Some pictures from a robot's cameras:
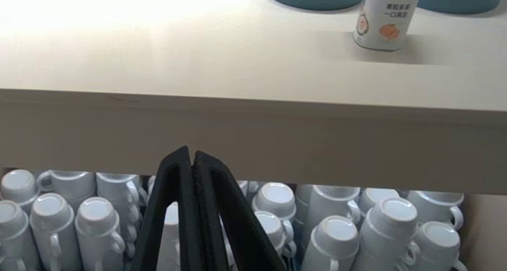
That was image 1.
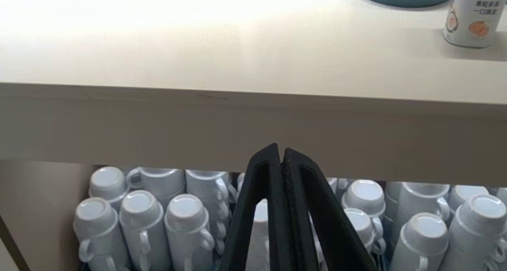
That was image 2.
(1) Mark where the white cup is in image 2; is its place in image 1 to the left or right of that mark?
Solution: left
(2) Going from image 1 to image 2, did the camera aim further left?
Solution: yes
